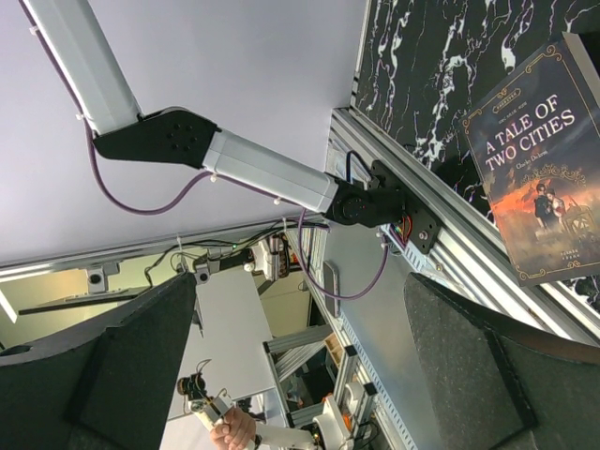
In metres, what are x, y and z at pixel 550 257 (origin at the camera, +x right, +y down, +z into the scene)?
(0.247, 0.028, 0.364)

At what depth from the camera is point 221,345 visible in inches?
97.24

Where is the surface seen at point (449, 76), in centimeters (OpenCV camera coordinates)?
(19.2, -20.0, 47.9)

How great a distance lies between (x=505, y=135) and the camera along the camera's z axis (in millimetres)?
390

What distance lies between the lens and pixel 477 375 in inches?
3.36

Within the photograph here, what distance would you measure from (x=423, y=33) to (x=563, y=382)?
0.558 meters

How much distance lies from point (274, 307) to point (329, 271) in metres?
2.575

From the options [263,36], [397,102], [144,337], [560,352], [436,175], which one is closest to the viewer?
[560,352]

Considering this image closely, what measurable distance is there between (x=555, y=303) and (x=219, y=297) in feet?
8.229

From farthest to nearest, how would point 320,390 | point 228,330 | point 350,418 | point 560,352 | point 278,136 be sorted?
1. point 320,390
2. point 228,330
3. point 350,418
4. point 278,136
5. point 560,352

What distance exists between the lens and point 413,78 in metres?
0.546

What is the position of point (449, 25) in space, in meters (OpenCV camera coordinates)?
(0.186, -0.260, 0.464)

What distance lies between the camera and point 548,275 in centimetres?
36.9

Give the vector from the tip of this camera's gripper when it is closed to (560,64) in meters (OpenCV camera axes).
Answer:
(0.229, -0.165, 0.172)

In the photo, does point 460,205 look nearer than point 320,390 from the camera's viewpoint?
Yes

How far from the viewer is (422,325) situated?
126 millimetres

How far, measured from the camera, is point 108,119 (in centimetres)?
38.9

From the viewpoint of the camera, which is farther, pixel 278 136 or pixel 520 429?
pixel 278 136

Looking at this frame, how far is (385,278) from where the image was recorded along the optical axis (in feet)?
2.386

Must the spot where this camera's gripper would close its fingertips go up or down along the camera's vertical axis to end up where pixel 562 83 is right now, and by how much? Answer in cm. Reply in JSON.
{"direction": "up", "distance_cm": 14.9}

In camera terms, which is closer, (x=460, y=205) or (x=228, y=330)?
(x=460, y=205)

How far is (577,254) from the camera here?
0.336m

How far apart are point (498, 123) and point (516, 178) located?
64 mm

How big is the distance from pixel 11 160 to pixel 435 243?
0.756 m

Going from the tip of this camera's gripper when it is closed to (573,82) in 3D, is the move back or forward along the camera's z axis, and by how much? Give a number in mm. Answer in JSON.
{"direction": "forward", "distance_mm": 166}

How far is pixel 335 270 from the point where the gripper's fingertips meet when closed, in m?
0.826

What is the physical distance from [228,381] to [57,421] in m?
2.488
